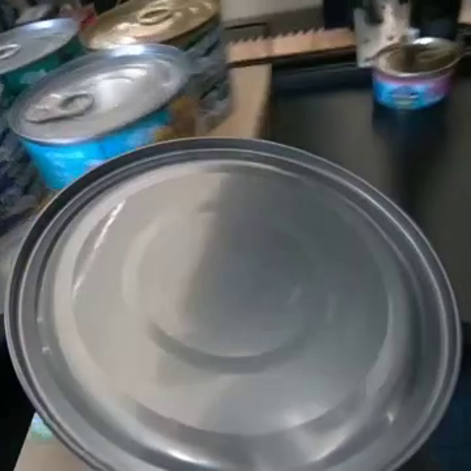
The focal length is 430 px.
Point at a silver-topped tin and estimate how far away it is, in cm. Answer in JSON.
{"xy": [230, 301], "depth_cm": 8.3}
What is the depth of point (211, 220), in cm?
9.0
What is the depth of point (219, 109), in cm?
26.2
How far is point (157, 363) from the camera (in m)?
0.078
